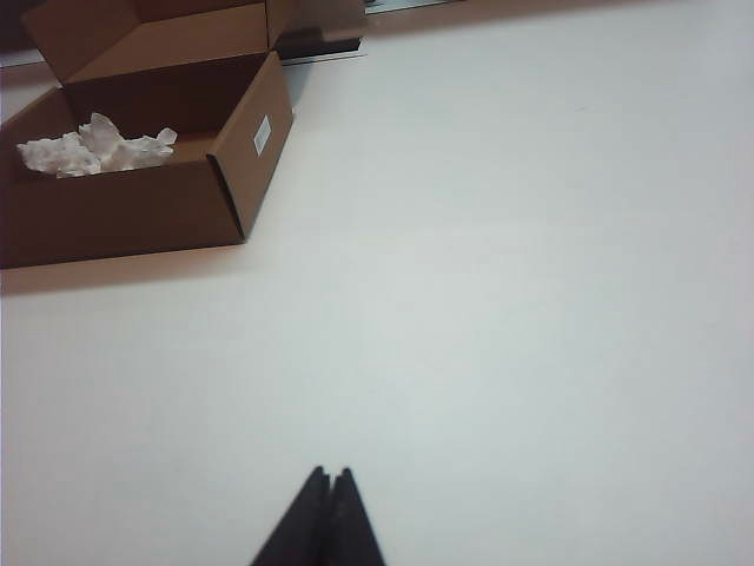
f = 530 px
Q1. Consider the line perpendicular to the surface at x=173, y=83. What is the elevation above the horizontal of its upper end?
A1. 3°

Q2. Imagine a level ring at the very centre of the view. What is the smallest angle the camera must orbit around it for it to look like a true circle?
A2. 49°

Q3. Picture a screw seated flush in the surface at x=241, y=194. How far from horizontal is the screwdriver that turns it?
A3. 2°

